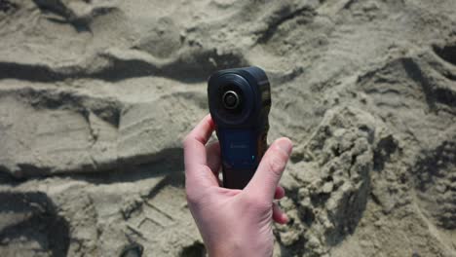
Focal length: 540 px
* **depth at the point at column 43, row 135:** 725 mm
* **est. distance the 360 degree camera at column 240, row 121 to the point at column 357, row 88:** 222 mm
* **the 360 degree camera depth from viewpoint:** 525 mm
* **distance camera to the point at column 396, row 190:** 645 mm
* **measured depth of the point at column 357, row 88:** 680 mm
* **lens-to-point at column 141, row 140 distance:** 705 mm
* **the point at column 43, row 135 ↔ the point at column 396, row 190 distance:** 464 mm
